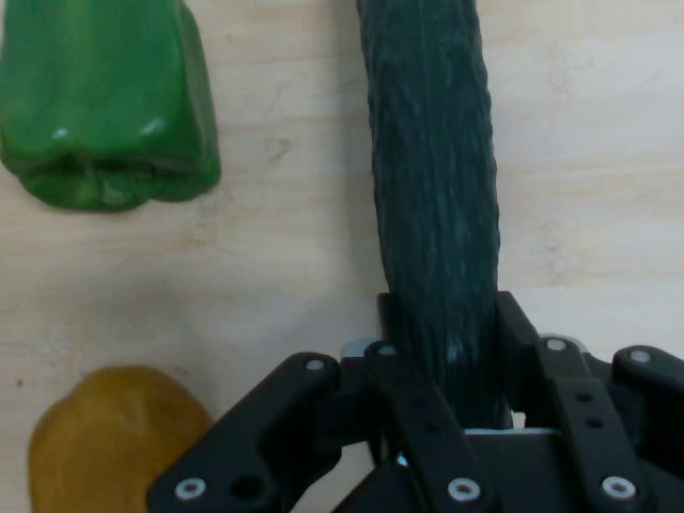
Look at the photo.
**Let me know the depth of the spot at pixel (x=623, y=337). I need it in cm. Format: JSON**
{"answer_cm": 22.3}

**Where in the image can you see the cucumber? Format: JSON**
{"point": [433, 204]}

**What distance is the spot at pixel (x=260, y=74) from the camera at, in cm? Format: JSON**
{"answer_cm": 25.0}

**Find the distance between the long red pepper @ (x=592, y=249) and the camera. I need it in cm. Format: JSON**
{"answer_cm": null}

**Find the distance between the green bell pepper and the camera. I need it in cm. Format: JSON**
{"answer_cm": 18.9}

